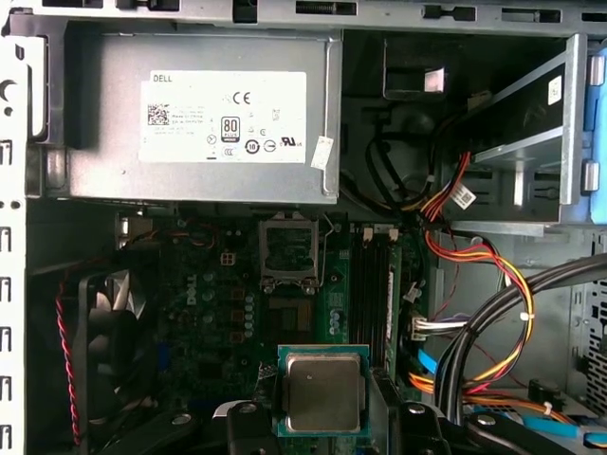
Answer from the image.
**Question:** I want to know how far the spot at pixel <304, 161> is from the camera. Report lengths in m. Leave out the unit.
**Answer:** 0.177

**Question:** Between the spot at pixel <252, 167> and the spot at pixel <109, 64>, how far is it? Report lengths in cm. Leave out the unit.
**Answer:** 8.3

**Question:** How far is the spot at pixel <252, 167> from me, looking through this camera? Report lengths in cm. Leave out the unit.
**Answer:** 17.7

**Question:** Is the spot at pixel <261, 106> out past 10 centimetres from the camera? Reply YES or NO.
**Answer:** YES

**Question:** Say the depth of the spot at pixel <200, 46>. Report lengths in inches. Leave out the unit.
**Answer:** 6.9

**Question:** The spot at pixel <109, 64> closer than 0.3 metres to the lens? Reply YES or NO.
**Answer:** YES

